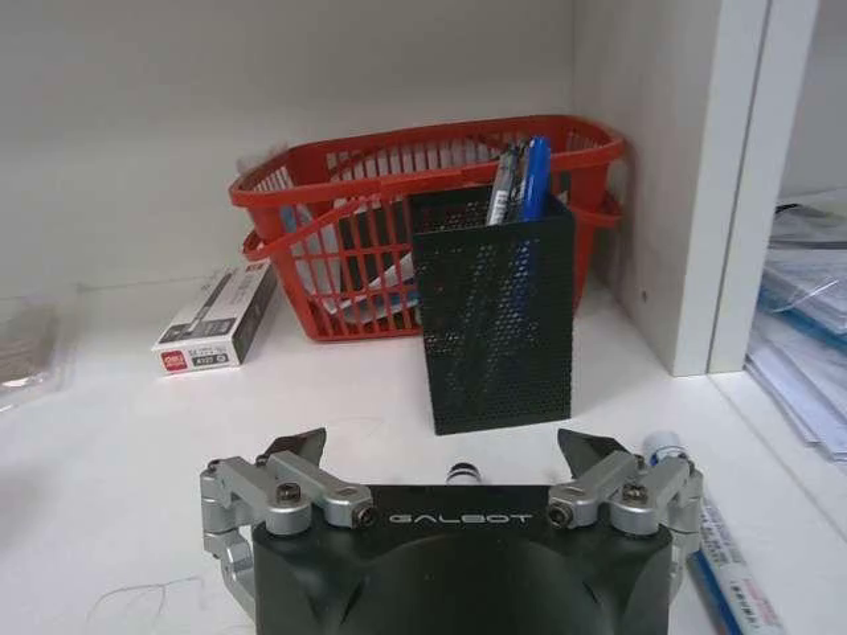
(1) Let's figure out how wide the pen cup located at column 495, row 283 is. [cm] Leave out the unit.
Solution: 7.0
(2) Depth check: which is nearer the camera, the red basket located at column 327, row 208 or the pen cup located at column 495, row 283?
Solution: pen cup
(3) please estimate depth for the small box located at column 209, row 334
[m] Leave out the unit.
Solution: 0.359
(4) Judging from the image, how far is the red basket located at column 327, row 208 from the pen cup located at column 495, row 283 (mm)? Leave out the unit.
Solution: 131
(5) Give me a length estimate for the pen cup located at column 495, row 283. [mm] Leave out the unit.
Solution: 128
